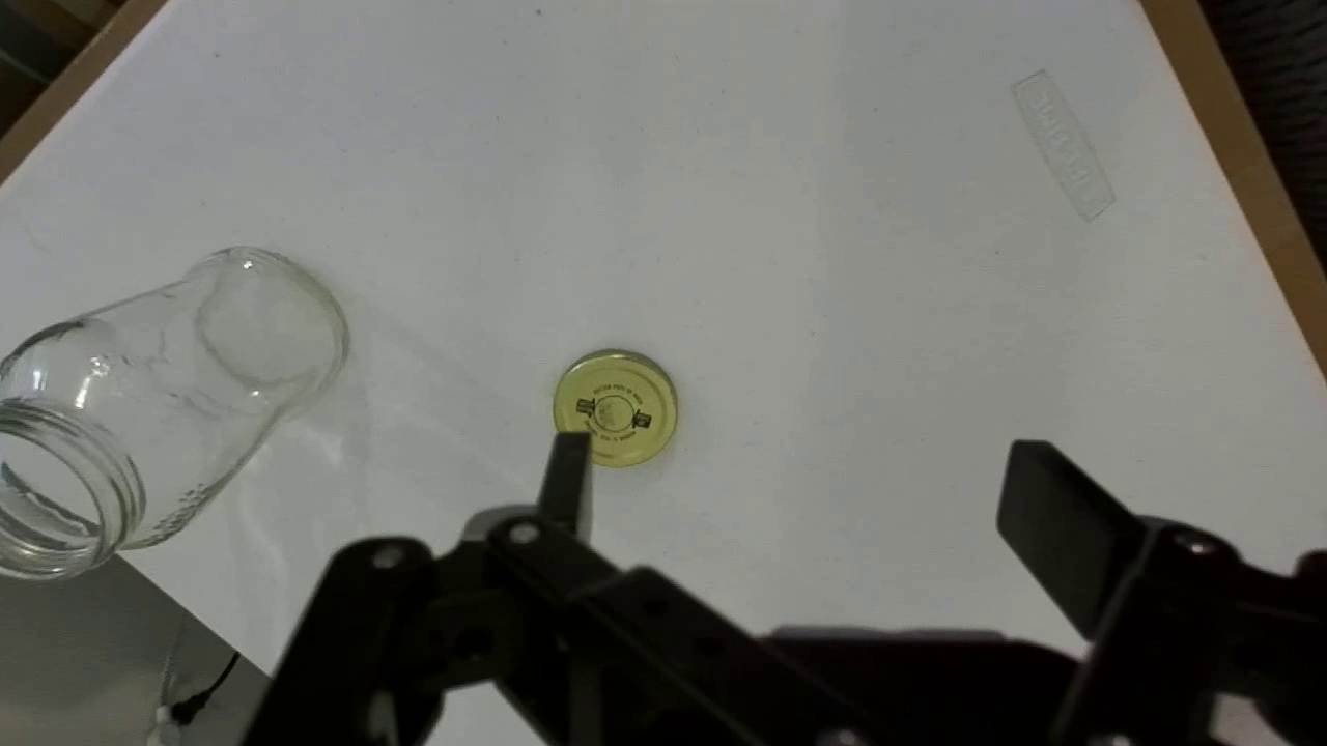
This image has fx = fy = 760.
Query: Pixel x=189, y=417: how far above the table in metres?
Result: Around 0.128 meters
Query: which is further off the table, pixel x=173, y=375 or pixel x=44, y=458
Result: Pixel x=44, y=458
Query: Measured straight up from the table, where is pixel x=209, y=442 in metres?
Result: Around 0.124 meters
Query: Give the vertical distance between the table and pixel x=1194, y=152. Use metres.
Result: Around 0.000 meters
